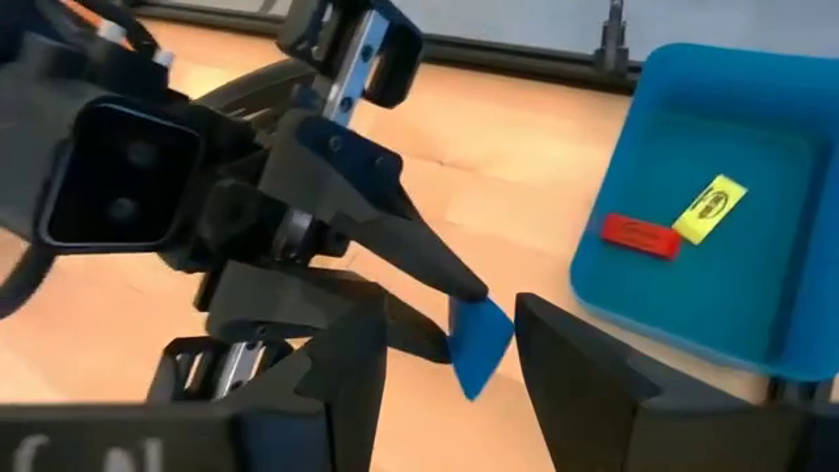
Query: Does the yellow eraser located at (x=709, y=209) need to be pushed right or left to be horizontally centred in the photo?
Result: Left.
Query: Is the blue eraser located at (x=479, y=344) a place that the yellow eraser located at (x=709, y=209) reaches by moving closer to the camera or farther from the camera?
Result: Closer.
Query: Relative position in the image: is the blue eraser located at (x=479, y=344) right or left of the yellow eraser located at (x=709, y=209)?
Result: Left.
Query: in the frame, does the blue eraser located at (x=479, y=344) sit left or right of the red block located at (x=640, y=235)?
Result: Left.
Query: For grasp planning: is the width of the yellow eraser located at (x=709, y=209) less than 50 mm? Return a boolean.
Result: True
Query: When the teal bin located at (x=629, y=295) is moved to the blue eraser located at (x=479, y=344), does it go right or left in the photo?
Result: Left.
